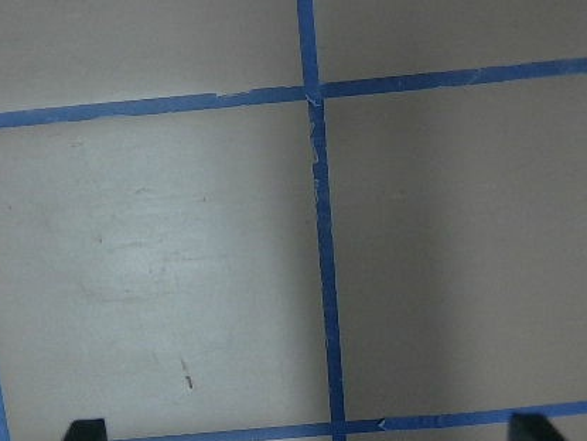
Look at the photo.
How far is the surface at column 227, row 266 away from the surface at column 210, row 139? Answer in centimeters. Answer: 8.7cm
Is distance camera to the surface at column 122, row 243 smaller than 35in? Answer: Yep
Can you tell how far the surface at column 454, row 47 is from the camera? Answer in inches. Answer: 16.4in
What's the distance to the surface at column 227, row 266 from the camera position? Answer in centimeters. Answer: 44.3cm
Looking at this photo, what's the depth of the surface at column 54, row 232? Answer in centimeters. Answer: 43.1cm
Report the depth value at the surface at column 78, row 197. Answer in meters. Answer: 0.427m
